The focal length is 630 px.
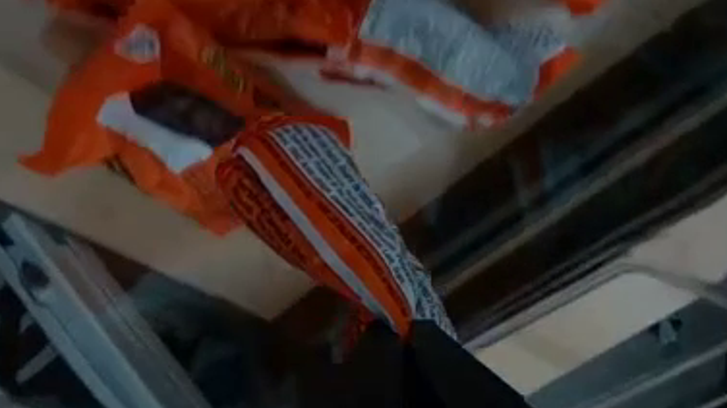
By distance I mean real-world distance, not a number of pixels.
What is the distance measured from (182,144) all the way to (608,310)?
0.192 metres

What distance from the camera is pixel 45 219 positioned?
186 mm

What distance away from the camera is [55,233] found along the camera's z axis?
0.191m

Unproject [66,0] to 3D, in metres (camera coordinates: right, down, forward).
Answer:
(-0.059, -0.040, 0.123)

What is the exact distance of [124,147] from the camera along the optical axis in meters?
0.153

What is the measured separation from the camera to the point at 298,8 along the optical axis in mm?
136

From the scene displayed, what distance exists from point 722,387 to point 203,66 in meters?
0.139

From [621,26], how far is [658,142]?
0.039 meters

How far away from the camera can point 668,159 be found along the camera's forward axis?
8.29 inches

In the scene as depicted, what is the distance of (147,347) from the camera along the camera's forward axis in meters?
0.197

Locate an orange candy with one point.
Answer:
(323, 223)

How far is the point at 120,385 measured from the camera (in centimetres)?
18.5

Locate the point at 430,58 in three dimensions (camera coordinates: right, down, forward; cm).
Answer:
(1.5, -3.3, 14.8)

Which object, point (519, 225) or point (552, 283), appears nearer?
point (519, 225)

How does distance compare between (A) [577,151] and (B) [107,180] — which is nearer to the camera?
(B) [107,180]

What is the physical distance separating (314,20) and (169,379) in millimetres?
122

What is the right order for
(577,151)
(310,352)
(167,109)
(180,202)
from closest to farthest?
(167,109)
(180,202)
(577,151)
(310,352)

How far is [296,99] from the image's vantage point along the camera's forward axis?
0.182 m
